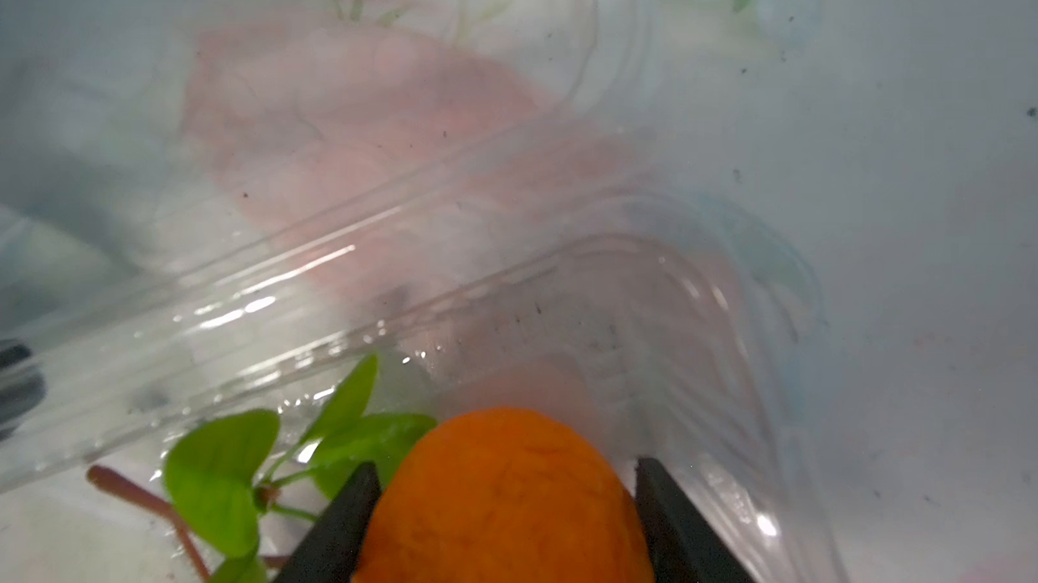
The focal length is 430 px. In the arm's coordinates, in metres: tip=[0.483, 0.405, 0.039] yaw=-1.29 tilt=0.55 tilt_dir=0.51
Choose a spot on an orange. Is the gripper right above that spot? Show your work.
Orange: at (506, 515)
Spot straight below the gripper: (499, 477)
Gap right in the image ≈ 0.003 m
Gap up in the image ≈ 0.004 m
Image right, in the arm's axes = (cos(yaw), sin(yaw)) = (cos(-1.29), sin(-1.29)) = (0.277, -0.961)
Image up, in the arm's axes = (-sin(yaw), cos(yaw)) = (0.961, 0.277)
Move = gap right × image right + gap up × image up = 0.003 × (0.277, -0.961) + 0.004 × (0.961, 0.277) = (0.005, -0.002) m
New position = tip + move = (0.483, 0.405) + (0.005, -0.002) = (0.488, 0.403) m
Length of the move = √(0.005² + (-0.002)²) = 0.005 m
Lined up (within 0.02 m)? 0.005 < 0.02, so yes
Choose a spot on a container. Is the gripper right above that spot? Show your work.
Container: at (266, 100)
Spot straight below the gripper: (499, 477)
Gap right in the image ≈ -0.072 m
Gap up in the image ≈ 0.087 m
Image right, in the arm's axes = (cos(yaw), sin(yaw)) = (cos(-1.29), sin(-1.29)) = (0.277, -0.961)
Image up, in the arm's axes = (-sin(yaw), cos(yaw)) = (0.961, 0.277)
Move = gap right × image right + gap up × image up = -0.072 × (0.277, -0.961) + 0.087 × (0.961, 0.277) = (0.064, 0.093) m
New position = tip + move = (0.483, 0.405) + (0.064, 0.093) = (0.547, 0.498) m
Length of the move = √(0.064² + 0.093²) = 0.113 m
Lined up (within 0.02 m)? 0.113 ≥ 0.02, so no
